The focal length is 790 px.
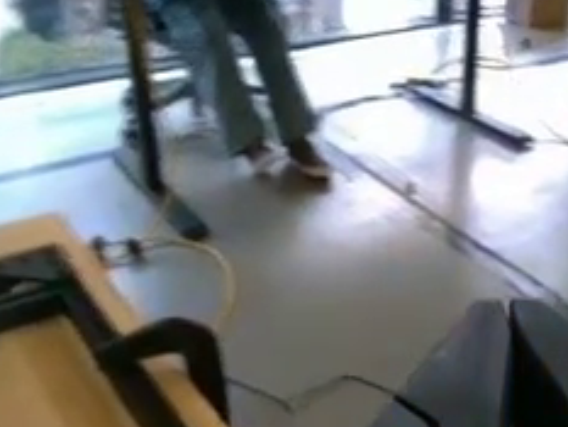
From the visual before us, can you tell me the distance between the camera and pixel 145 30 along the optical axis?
2.420 metres

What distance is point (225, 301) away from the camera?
2208 mm

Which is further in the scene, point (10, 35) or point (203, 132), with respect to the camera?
point (10, 35)

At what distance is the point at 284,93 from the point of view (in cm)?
287.4

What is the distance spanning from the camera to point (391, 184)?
2.802 metres

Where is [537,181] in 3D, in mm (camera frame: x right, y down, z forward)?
(915, -113, 2744)

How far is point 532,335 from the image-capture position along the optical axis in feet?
0.289

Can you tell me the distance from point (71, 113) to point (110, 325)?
9.751 ft

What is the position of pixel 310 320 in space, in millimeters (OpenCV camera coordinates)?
(79, 280, 2104)

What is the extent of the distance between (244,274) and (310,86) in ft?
5.013

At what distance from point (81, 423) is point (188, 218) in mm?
2046

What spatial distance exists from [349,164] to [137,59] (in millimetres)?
869

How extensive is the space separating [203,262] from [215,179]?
0.566 metres

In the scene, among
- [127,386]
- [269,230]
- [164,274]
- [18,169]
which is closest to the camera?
[127,386]

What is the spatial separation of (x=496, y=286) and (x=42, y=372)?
1756 mm

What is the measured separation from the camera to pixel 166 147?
320.1 centimetres

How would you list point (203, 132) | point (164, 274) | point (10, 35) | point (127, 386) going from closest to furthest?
point (127, 386), point (164, 274), point (203, 132), point (10, 35)

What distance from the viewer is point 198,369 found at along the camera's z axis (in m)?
0.589

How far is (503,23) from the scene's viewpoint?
459.4cm

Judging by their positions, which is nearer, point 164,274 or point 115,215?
point 164,274

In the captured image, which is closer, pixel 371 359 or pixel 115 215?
pixel 371 359

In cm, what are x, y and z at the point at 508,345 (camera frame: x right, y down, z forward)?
(2.5, 1.5, 8.6)

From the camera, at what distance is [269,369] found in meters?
1.943
